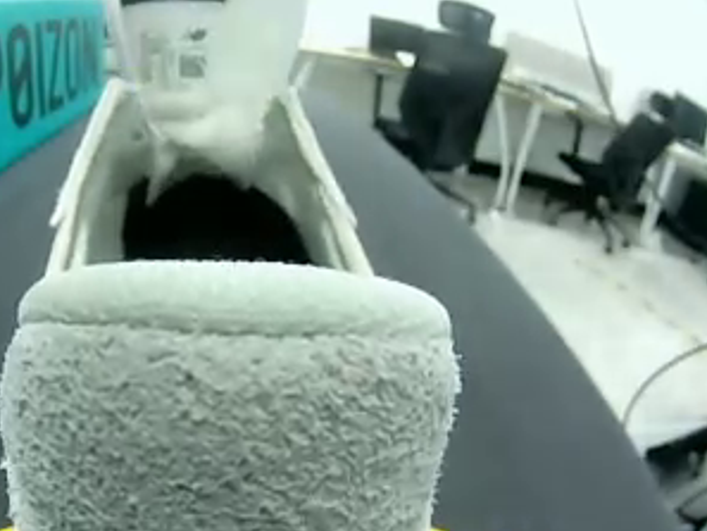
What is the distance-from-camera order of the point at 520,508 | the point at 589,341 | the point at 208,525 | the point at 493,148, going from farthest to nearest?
the point at 493,148, the point at 589,341, the point at 520,508, the point at 208,525

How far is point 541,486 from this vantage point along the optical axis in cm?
17.6

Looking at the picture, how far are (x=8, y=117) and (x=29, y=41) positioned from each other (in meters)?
0.086

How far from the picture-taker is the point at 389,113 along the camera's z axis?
8.846 feet

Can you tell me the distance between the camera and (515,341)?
267 millimetres

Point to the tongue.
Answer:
(203, 3)

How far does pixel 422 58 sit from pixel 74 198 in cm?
227.8

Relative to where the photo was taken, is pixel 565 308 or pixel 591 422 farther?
pixel 565 308

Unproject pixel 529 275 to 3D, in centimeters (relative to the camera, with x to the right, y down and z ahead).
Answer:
(82.7, 2.2, 225.3)

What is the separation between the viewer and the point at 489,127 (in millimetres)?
3158

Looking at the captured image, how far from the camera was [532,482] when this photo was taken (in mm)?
178

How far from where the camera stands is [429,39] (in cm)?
209.1

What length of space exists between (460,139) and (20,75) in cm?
214.3

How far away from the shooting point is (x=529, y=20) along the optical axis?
3137mm

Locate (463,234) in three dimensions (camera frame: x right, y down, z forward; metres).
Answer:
(0.087, -0.025, 0.390)

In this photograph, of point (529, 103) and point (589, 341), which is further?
point (529, 103)

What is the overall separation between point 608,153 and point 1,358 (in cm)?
312.7

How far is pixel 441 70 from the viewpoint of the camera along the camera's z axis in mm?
2110
